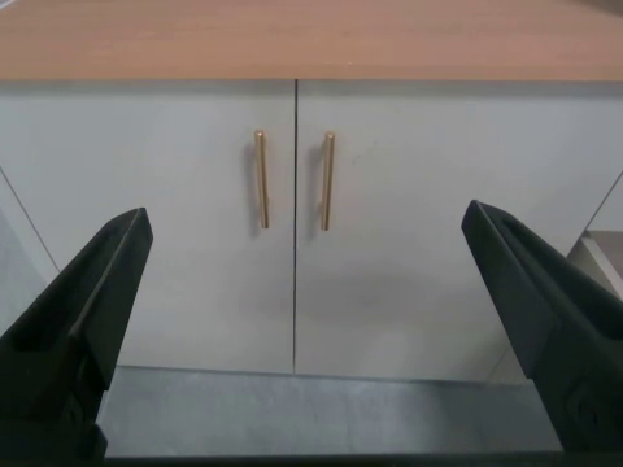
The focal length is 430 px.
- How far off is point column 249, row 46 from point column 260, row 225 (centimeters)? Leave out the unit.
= 23.5
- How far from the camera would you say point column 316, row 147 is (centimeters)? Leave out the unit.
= 54.4
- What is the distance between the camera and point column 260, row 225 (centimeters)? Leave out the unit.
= 60.5
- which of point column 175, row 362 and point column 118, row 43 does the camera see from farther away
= point column 175, row 362
